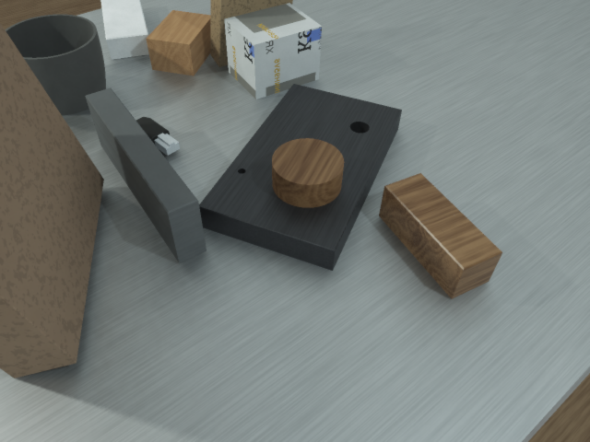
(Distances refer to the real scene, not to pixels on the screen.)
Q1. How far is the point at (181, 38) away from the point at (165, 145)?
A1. roughly 0.126m

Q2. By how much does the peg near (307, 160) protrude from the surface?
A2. roughly 0.020m

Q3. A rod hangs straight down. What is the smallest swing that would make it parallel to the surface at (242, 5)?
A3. roughly 13°

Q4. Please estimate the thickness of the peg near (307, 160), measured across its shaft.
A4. roughly 0.046m

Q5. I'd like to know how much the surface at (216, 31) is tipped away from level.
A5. roughly 89°

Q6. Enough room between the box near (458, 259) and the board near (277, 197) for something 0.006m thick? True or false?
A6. true

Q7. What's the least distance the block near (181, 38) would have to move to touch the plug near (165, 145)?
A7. roughly 0.081m

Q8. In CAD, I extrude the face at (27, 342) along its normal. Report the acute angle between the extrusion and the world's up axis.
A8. roughly 90°

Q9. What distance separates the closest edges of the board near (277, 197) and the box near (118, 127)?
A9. roughly 0.007m

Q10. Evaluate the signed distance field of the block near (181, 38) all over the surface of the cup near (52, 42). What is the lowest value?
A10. roughly 0.040m

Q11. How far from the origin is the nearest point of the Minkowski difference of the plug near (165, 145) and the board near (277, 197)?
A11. roughly 0.053m

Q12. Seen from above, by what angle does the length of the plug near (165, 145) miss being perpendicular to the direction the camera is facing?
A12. roughly 44°

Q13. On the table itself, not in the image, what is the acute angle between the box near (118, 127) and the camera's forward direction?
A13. roughly 35°

